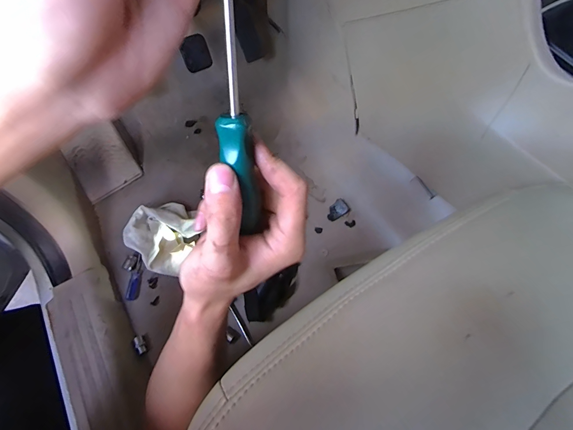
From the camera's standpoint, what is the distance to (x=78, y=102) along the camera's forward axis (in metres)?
0.144

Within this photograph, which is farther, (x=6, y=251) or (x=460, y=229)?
(x=6, y=251)

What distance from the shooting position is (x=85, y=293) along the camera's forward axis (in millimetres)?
524

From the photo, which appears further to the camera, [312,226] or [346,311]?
[312,226]

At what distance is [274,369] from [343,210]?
0.442 metres

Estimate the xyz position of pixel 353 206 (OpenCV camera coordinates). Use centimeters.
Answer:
(13.8, -1.7, 62.8)

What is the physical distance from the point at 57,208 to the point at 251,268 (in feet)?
1.586

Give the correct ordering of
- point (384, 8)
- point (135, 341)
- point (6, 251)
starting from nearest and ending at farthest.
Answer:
point (384, 8)
point (135, 341)
point (6, 251)

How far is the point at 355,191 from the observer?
629mm

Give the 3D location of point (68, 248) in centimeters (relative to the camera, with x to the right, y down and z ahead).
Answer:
(-38.0, 5.9, 53.4)

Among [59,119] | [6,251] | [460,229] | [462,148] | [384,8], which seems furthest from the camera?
[6,251]

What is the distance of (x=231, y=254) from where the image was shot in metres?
0.197

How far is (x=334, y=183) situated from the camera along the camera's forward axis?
65.0cm

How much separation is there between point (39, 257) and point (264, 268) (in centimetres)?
52.3

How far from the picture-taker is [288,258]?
22.2cm

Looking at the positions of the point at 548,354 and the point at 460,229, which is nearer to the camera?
the point at 548,354

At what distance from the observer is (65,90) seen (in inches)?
5.35

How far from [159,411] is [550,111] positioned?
54.9 centimetres

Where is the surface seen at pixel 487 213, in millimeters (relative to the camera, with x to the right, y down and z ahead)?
(183, -2, 279)

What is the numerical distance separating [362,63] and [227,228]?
0.454 metres

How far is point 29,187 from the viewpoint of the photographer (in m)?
0.481

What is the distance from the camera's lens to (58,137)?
162mm

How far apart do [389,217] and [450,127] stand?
7.59 inches
